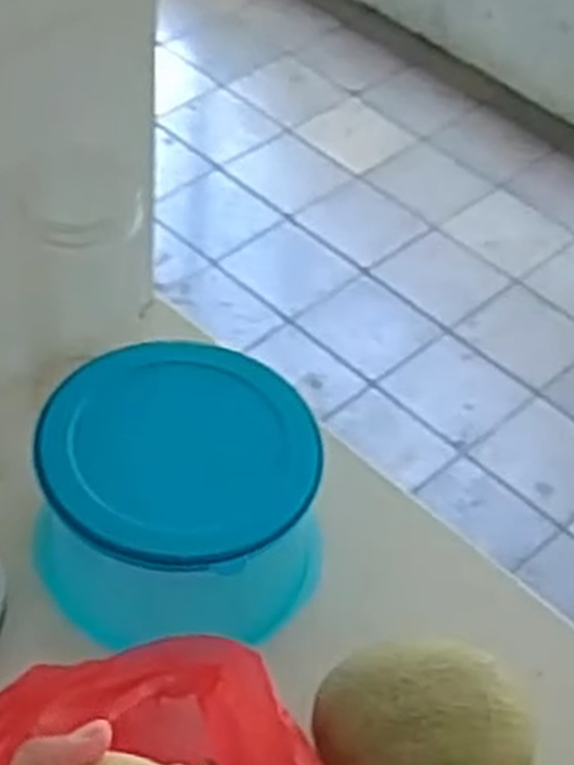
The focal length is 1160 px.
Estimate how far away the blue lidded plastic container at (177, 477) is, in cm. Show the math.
Opposite edges: (177, 340), (177, 635)
Physical size: about 21.0 cm
Size in the image = 635 - 340 = 295 px
Depth = focal length * physical size / size in the image = 1160 * 21.0 / 295 = 82.6 cm
